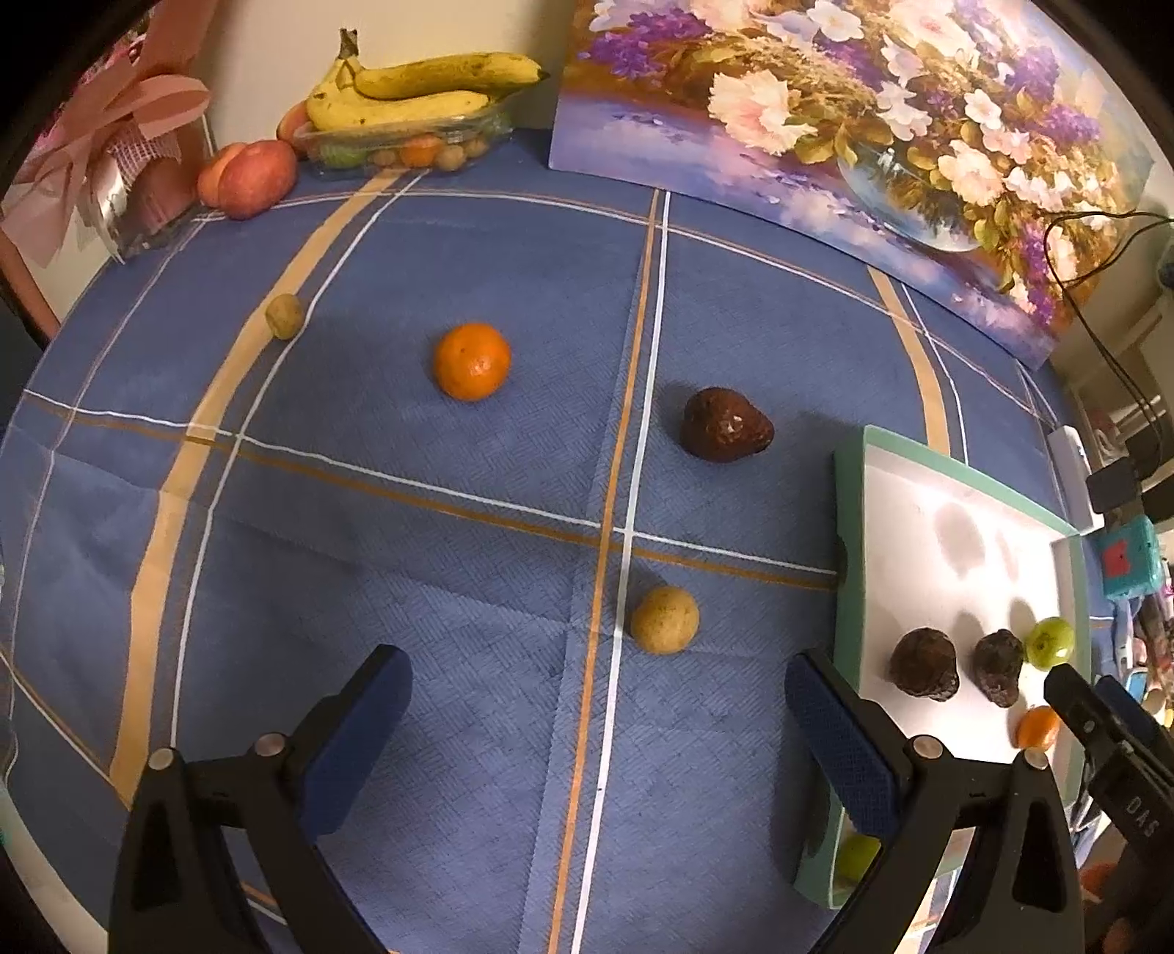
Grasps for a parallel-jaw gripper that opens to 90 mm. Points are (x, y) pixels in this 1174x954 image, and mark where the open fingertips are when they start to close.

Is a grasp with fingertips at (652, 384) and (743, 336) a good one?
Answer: No

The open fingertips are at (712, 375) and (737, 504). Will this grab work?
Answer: Yes

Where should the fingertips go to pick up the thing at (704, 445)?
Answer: [[690, 380], [754, 488]]

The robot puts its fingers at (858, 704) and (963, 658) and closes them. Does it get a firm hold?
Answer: Yes

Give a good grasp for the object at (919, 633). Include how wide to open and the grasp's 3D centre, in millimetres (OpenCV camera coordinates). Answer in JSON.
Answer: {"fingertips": [[881, 625], [947, 708]], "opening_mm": 73, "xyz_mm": [164, 78, 174]}

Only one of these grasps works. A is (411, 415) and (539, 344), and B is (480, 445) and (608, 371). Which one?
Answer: A

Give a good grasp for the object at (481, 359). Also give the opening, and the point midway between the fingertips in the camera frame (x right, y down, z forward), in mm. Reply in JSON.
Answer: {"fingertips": [[414, 384], [533, 363]], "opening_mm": 57, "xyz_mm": [-56, -66, 196]}

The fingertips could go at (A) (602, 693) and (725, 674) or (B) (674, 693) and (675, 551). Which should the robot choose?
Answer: B

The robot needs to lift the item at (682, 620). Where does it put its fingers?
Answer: [[638, 568], [682, 677]]

